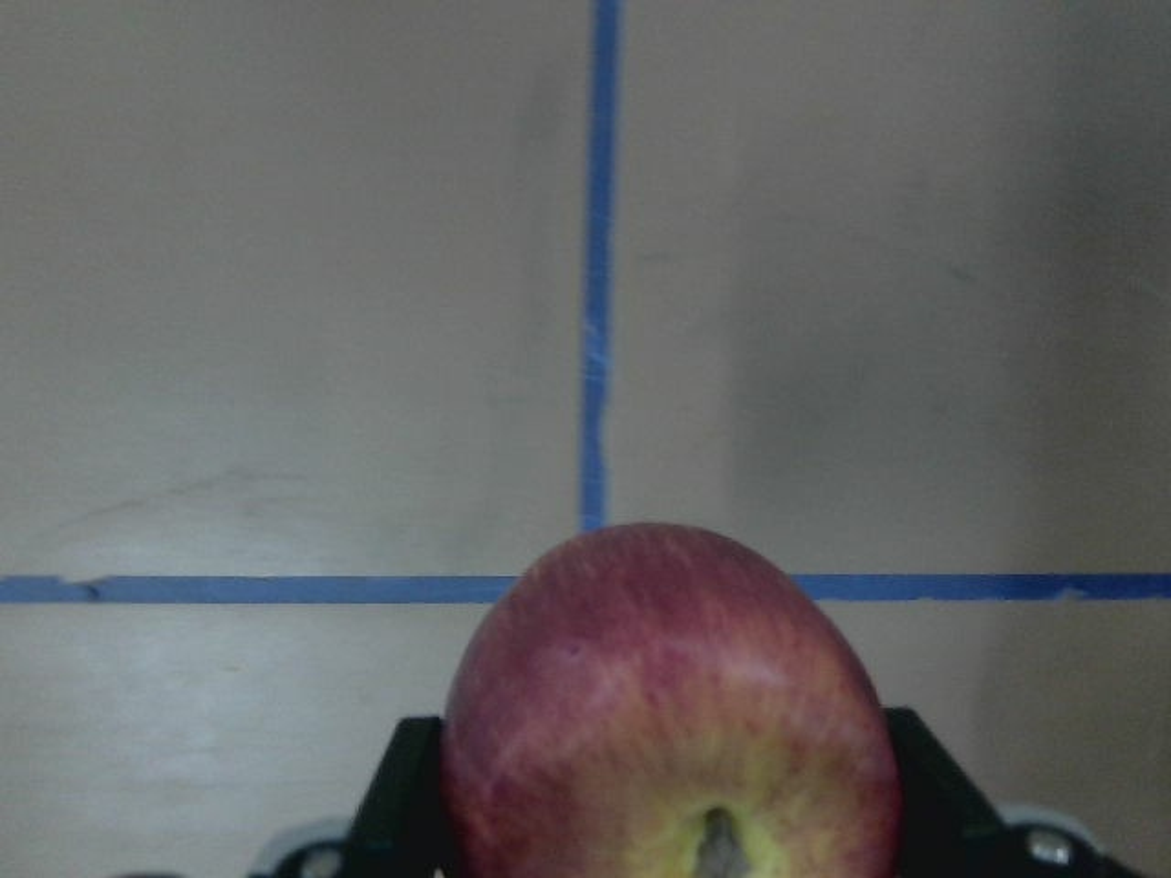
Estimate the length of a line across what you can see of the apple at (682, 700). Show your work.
Actual size: about 7.3 cm
Endpoints: (449, 700), (877, 700)
Size in the image = 877 - 449 = 428 px
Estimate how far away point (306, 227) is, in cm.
29.7
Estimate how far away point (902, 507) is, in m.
0.310
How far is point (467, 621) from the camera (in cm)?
31.0
